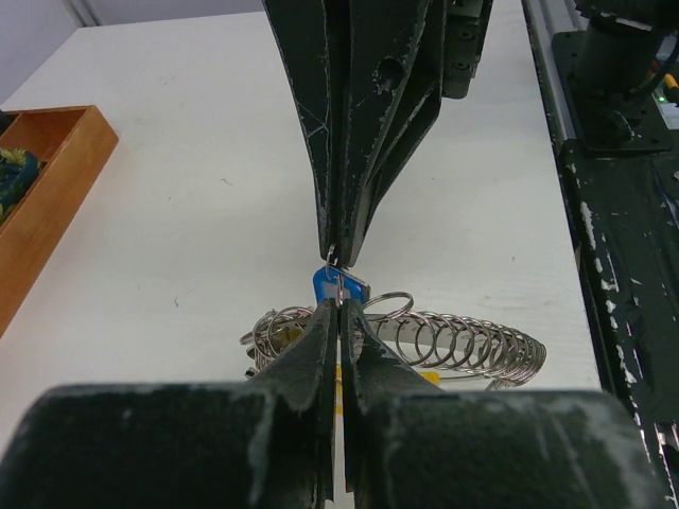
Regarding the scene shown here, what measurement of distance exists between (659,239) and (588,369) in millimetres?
121

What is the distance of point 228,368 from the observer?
0.958ft

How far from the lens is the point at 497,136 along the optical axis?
0.39m

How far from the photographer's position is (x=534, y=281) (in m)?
0.30

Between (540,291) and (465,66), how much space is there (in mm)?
199

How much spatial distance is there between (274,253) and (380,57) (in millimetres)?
251

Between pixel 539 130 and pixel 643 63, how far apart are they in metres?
0.10

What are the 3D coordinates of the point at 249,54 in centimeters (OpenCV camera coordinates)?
(-12.8, -26.6, 54.8)

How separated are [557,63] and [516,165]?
154mm

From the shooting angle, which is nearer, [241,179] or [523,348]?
[523,348]

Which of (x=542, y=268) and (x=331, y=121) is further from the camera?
(x=542, y=268)

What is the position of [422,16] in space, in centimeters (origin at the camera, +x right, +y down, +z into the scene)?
(1.9, -5.8, 10.0)

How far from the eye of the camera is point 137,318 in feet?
1.07

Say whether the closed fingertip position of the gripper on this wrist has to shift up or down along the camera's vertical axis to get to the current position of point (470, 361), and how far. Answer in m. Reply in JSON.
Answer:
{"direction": "down", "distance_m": 0.024}

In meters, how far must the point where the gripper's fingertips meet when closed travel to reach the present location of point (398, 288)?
0.17

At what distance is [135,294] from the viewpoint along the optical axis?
34.2cm

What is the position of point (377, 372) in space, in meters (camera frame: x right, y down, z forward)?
(0.006, 0.024, 0.082)

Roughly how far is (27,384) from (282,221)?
0.23 m

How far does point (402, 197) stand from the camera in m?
0.36

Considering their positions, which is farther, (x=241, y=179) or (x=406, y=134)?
(x=241, y=179)

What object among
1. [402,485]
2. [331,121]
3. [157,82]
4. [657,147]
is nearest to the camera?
[402,485]

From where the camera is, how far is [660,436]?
23.0 cm

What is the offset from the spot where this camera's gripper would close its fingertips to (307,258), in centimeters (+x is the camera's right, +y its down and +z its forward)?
(-2.9, -1.6, 19.0)

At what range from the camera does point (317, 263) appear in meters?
0.34

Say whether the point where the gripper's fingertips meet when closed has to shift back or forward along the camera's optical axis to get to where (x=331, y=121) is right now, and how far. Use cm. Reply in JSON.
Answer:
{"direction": "back", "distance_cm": 2.0}

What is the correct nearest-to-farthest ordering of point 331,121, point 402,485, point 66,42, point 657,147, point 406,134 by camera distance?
point 402,485 < point 331,121 < point 406,134 < point 657,147 < point 66,42

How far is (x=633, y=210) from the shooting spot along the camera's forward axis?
1.045ft
